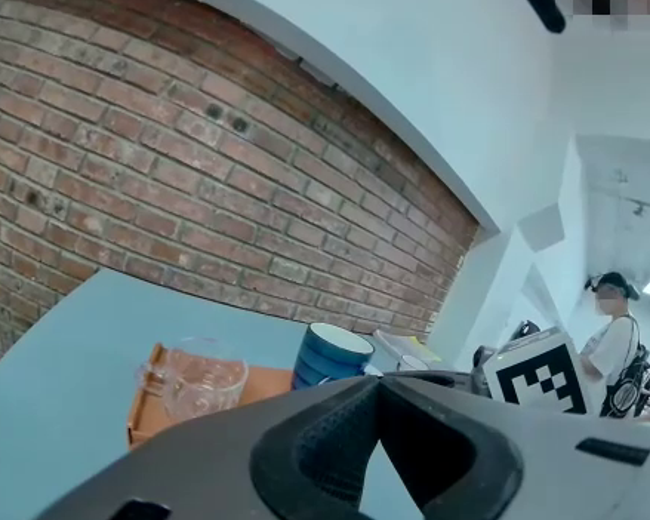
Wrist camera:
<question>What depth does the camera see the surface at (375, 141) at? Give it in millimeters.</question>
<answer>640 mm</answer>
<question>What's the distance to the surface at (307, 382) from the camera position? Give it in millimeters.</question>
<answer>199 mm</answer>
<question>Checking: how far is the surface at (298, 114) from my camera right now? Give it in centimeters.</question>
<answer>54.5 cm</answer>
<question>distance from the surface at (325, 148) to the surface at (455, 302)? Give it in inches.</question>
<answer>34.1 in</answer>
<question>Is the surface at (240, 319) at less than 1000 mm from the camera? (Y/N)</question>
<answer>Y</answer>
